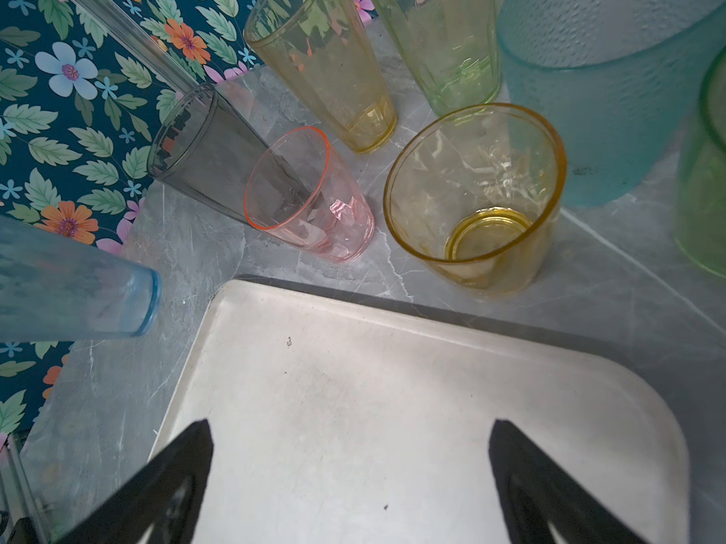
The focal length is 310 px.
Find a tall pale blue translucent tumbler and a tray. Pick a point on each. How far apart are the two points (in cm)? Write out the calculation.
Tall pale blue translucent tumbler: pixel (581, 81), depth ≈ 11.5 cm
Tray: pixel (350, 400), depth ≈ 23.3 cm
Offset in the image plane ≈ 18.2 cm
Depth offset = 23.3 − 11.5 = 11.8 cm
Total distance = √(offset in the image plane² + depth offset²) = √(18.2² + 11.8²) = 21.7 cm
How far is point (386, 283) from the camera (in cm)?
25.6
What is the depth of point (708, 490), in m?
0.13
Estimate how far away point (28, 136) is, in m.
0.54
